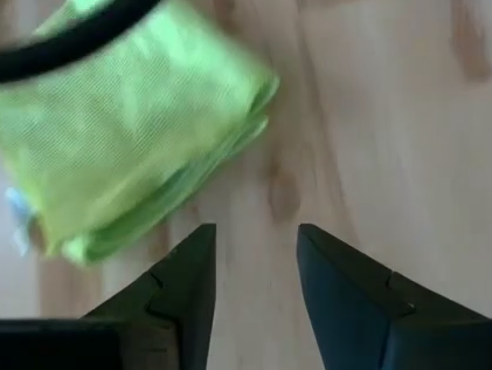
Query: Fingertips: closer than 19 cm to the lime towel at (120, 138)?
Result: Yes
